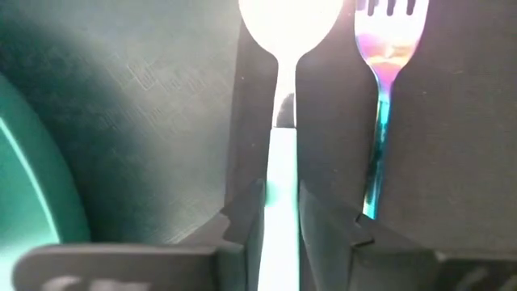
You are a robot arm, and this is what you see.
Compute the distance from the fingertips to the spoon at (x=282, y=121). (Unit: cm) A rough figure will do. roughly 3 centimetres
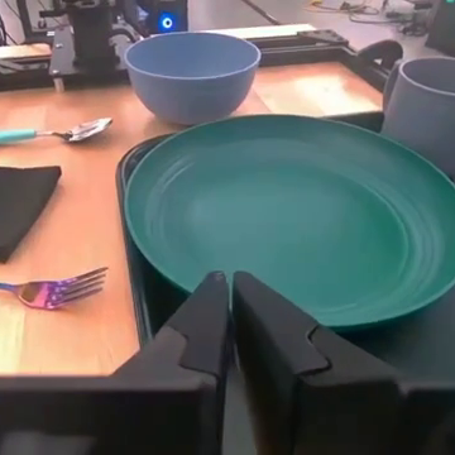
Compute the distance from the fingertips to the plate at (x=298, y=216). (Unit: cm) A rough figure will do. roughly 25 centimetres
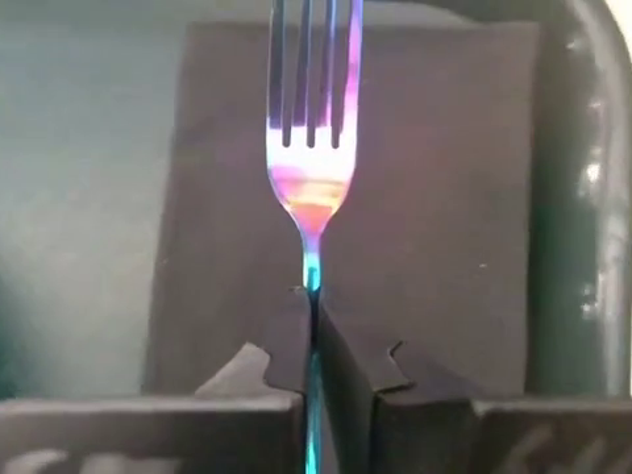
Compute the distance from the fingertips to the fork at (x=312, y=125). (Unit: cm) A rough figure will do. roughly 5 centimetres
